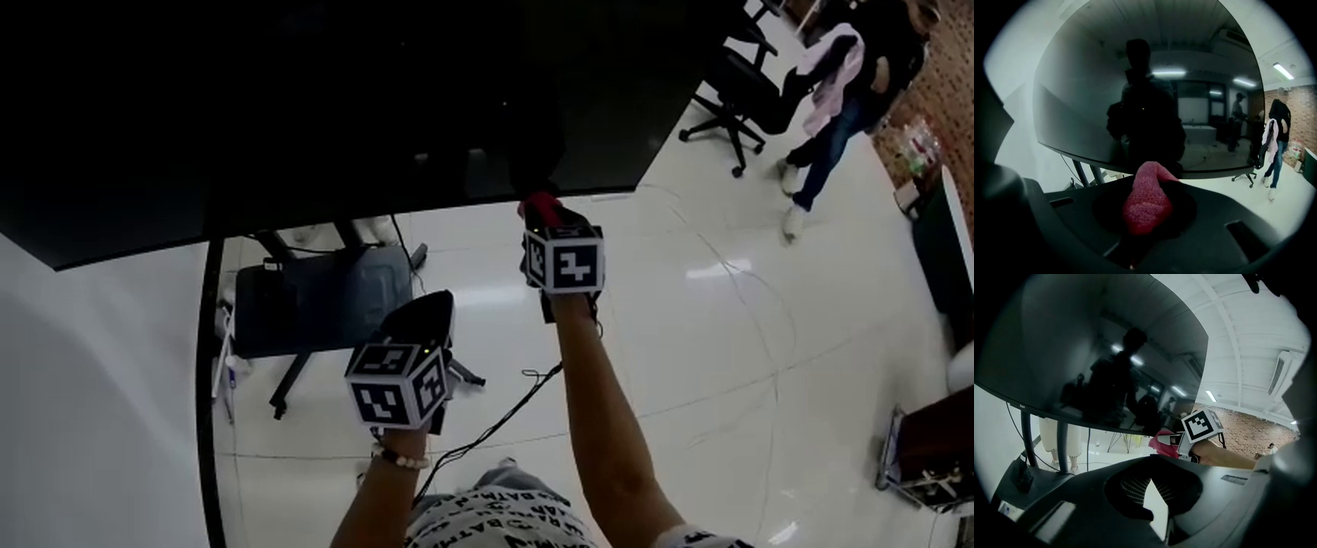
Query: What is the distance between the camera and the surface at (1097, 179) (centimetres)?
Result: 38.0 cm
